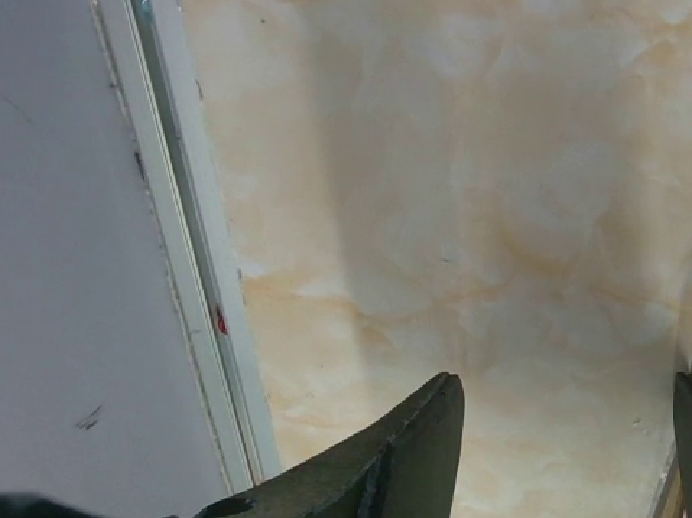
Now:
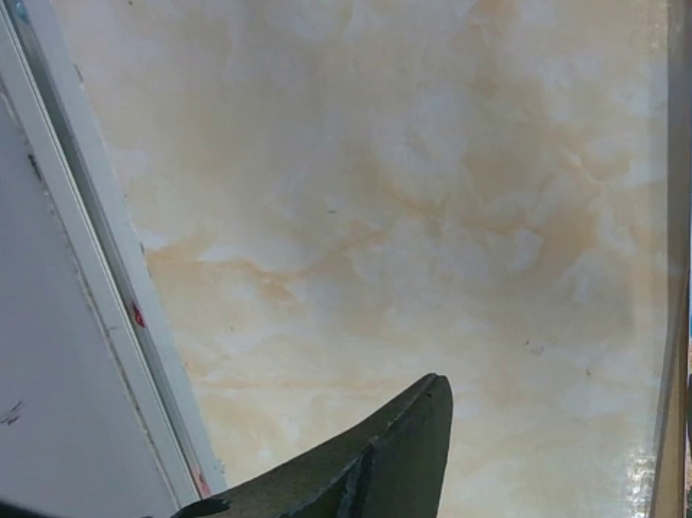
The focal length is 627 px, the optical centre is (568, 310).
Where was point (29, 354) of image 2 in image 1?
[113, 357]
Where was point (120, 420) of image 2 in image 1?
[192, 425]
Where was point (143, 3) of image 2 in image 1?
[276, 22]
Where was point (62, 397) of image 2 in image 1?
[140, 401]
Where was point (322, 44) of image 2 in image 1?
[463, 81]
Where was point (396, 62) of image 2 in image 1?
[542, 109]
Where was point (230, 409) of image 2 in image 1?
[308, 445]
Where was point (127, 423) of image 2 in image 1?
[198, 428]
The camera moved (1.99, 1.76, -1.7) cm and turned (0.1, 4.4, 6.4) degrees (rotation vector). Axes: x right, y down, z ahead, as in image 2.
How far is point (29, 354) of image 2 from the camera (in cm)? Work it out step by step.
Match in image 1: (113, 357)
Lens distortion: too large to triangulate
Depth by eye ≈ 20.0 cm
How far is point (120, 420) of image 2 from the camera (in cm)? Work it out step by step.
Match in image 1: (192, 425)
Lens distortion: small
Corrected for the turn = (192, 425) rotated by (-0.1, -4.4, -6.4) degrees = (140, 478)
Parallax in y = 478 - 420 = 58 px
Pixels from centre = 478 - 310 = 168 px
Depth = (focal length · move down - pixels from centre · move ahead) / parallax = (627 · 1.76 - 168 · (-1.7)) / 58 = (1103.52 - (-285.6)) / 58 = 1389.12 / 58 = 24.0 cm
